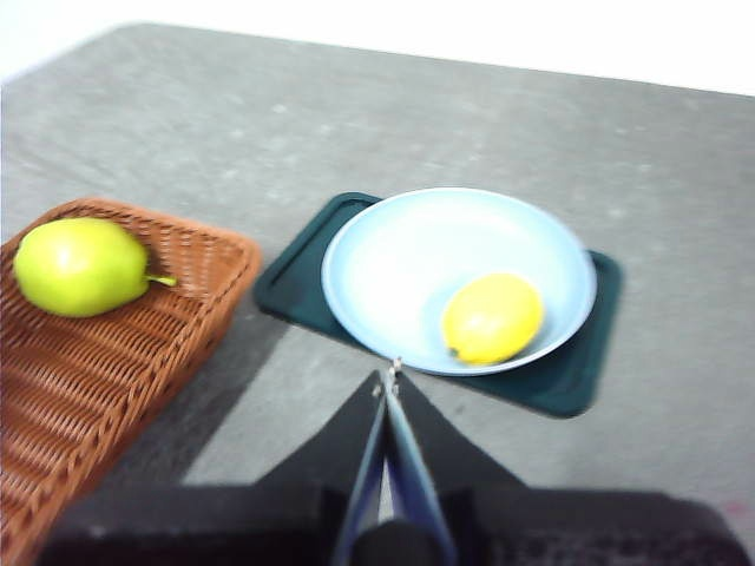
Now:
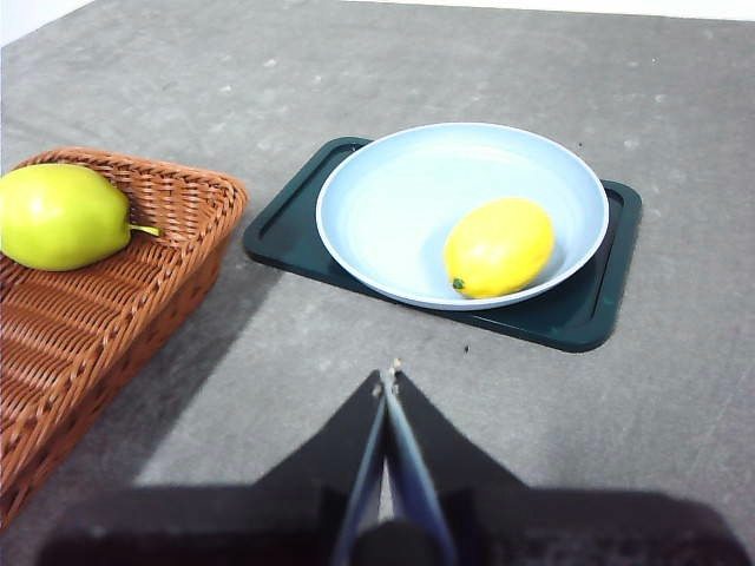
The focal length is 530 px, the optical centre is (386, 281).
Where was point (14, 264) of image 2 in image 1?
[35, 309]
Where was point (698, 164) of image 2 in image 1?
[677, 237]
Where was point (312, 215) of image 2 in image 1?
[318, 270]
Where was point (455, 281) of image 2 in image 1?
[452, 350]
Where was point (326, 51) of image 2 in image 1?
[333, 100]
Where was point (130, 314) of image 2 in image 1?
[153, 371]
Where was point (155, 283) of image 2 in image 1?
[176, 342]
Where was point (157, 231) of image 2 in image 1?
[173, 282]
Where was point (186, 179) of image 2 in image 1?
[204, 237]
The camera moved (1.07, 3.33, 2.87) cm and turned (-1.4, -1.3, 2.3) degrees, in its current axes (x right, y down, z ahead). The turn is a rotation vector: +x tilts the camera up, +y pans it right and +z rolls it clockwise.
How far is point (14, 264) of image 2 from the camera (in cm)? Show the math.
In image 1: (35, 309)
Lens distortion: small
With the camera's turn undone = (35, 309) rotated by (1.4, 1.3, -2.3) degrees = (54, 309)
Disparity in y = 309 - 264 = 45 px
Pixels from centre = 309 - 281 = 28 px
Depth = (focal length * move down - pixels from centre * move ahead) / disparity = (530 * 3.33 - 28 * 2.87) / 45 = (1764.9 - 80.36) / 45 = 1684.54 / 45 = 37.4 cm
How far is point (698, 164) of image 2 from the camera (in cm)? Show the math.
In image 1: (677, 237)
Lens distortion: small
With the camera's turn undone = (677, 237) rotated by (1.4, 1.3, -2.3) degrees = (691, 211)
Disparity in y = 211 - 164 = 47 px
Pixels from centre = 211 - 281 = -70 px
Depth = (focal length * move down - pixels from centre * move ahead) / disparity = (530 * 3.33 - (-70) * 2.87) / 47 = (1764.9 - (-200.9)) / 47 = 1965.8 / 47 = 41.8 cm
